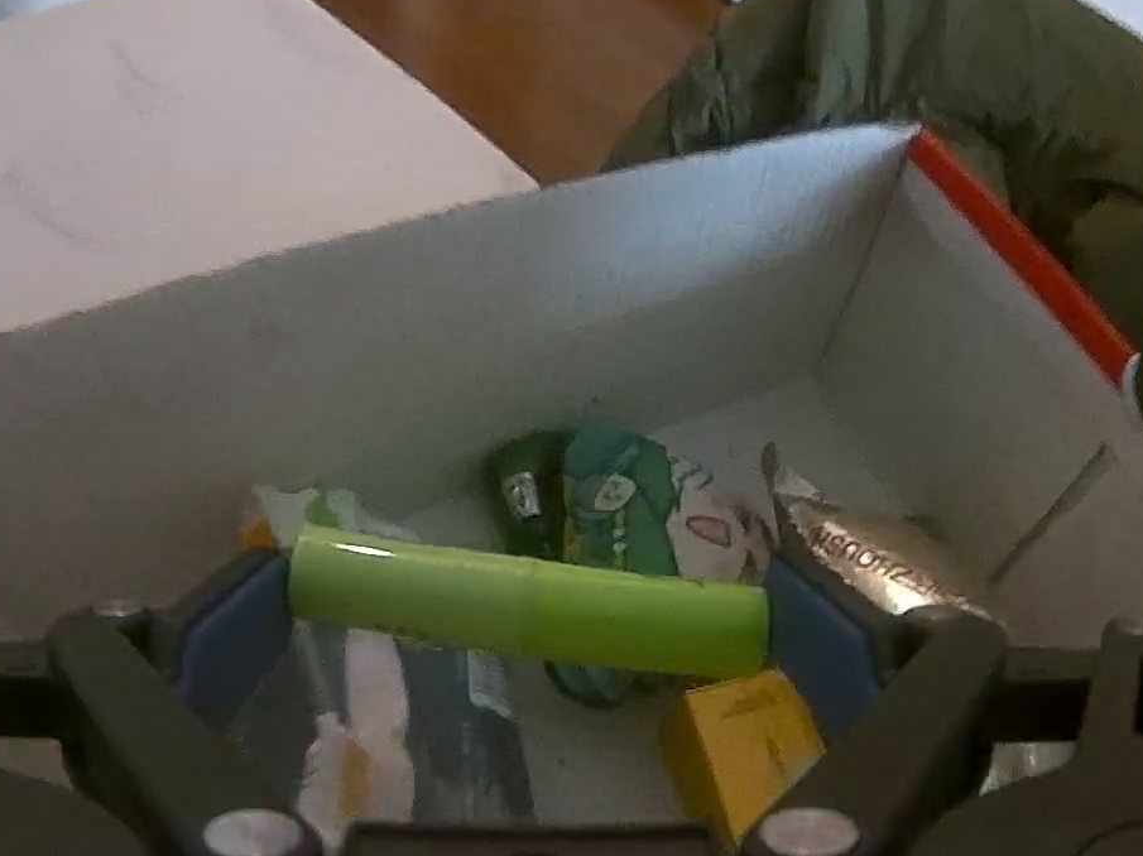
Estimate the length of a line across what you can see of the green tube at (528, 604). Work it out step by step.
Real size ≈ 1.6 cm
Endpoints: (522, 655), (534, 559)
Apparent size = √((534 − 522)² + (655 − 559)²) = 97 px
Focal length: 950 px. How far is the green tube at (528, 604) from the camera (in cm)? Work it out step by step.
Distance from the camera = focal length × real size ÷ apparent size = 950 × 1.6 ÷ 97 = 15.7 cm
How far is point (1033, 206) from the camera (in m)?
0.549
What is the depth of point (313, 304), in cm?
20.3
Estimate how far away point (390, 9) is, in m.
1.929
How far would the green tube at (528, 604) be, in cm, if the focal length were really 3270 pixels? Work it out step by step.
Distance from the camera = focal length × real size ÷ apparent size = 3270 × 1.6 ÷ 97 = 53.9 cm
